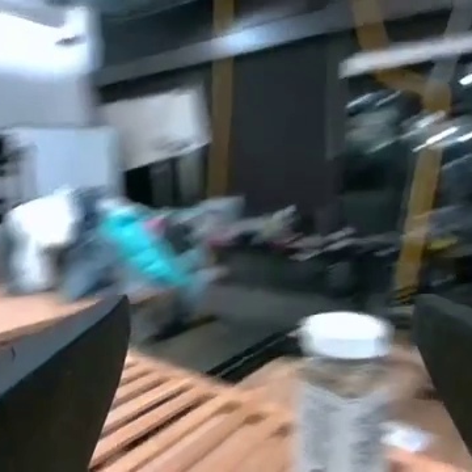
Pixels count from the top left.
The horizontal and vertical correction to target the white lid at <342, 334> is 5.8 centimetres right and 8.2 centimetres down.
Along the gripper's pointing direction, the white lid at <342, 334> lies ahead of the fingertips by 11.9 centimetres.
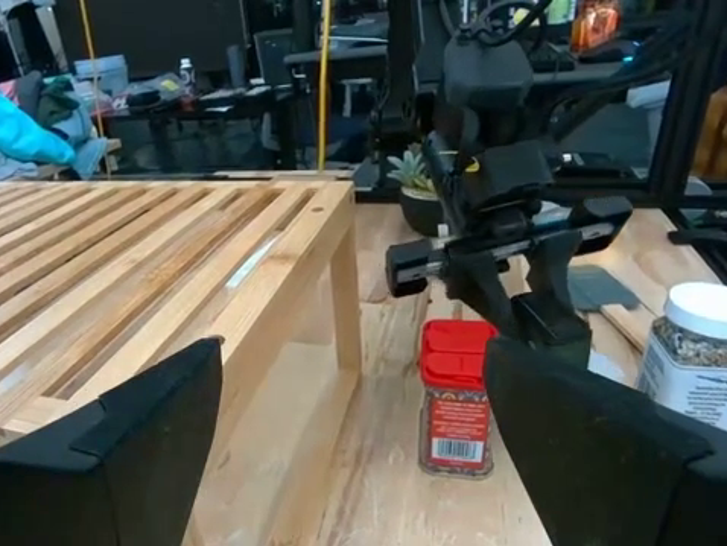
The horizontal and vertical correction to target the red boxy container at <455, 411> is 8.4 centimetres right and 11.9 centimetres down.
Along the gripper's pointing direction, the white lid at <715, 311> lies ahead of the fingertips by 15.4 centimetres.
